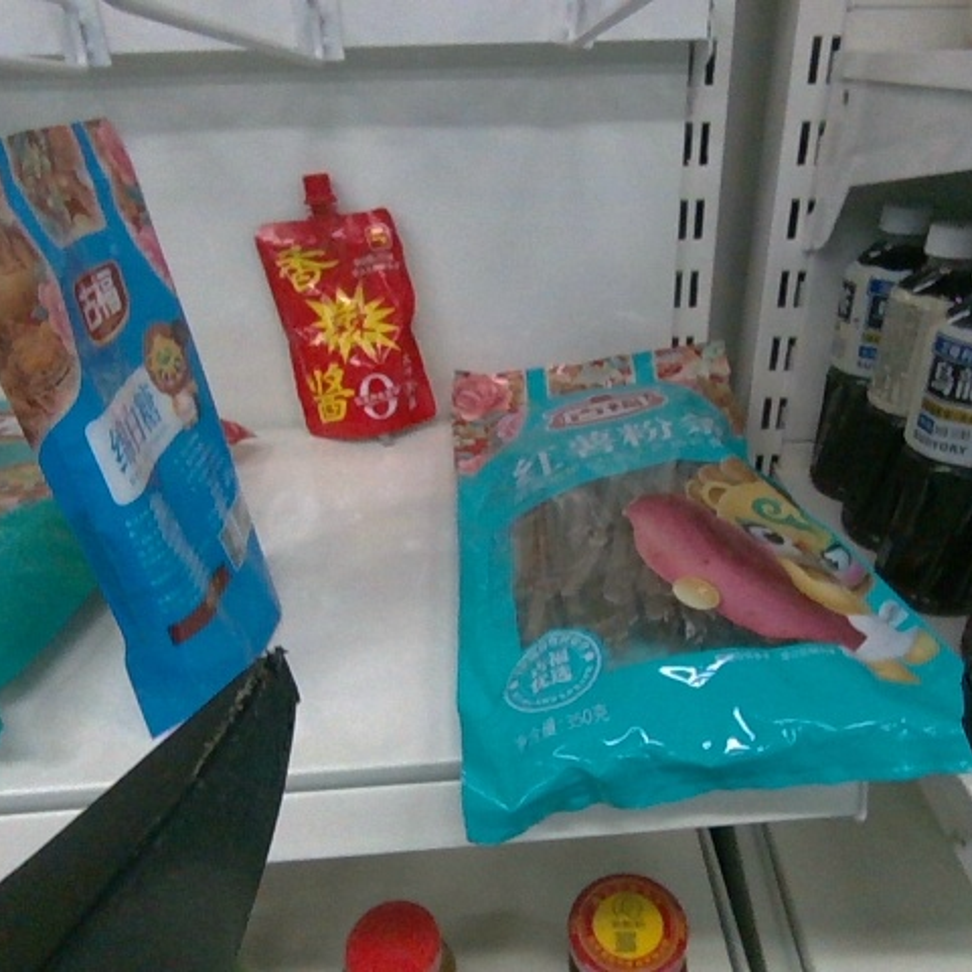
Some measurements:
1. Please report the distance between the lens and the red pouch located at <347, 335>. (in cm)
Approximately 56.0cm.
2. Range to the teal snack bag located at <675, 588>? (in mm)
Depth: 347mm.
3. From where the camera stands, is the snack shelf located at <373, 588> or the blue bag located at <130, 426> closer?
The blue bag is nearer.
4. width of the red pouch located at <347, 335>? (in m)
Around 0.091m across.
